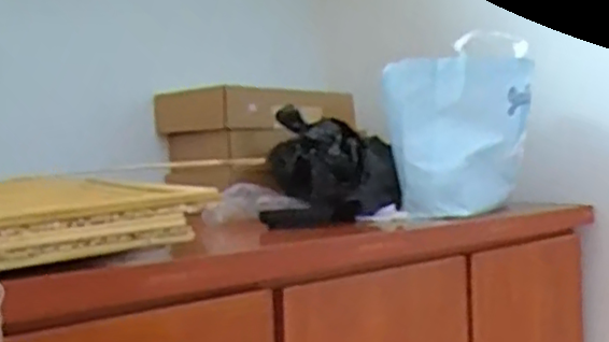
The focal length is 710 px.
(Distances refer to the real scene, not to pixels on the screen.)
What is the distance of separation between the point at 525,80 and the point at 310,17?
0.976 meters

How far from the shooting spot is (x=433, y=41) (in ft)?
7.570

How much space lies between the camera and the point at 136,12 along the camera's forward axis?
1.501 metres

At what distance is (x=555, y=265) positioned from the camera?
1.319 m

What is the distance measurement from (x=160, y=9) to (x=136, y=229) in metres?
0.955

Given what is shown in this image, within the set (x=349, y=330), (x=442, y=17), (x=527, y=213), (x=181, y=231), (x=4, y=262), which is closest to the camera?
(x=4, y=262)

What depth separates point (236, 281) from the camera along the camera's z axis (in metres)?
0.800

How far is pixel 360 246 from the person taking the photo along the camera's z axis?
3.076ft

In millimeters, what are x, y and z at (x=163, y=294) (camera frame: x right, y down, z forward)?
(-143, 125, 719)

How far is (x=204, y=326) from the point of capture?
762 millimetres

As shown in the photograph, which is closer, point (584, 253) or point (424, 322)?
point (424, 322)

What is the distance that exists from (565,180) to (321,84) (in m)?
0.902

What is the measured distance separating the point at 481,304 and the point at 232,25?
1027 millimetres

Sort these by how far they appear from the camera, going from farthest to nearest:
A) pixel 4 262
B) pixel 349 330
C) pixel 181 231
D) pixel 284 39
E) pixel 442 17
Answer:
pixel 442 17 → pixel 284 39 → pixel 349 330 → pixel 181 231 → pixel 4 262

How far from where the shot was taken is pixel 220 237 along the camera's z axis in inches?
45.04

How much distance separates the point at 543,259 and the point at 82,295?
907 millimetres

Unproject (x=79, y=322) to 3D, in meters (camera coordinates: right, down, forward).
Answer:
(-0.210, 0.141, 0.660)

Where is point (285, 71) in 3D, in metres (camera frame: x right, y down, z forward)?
(-0.055, -0.289, 2.066)

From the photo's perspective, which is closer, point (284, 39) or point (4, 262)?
point (4, 262)

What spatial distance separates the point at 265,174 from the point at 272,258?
572 mm

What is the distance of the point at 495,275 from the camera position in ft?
3.892

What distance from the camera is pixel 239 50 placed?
1.906 m
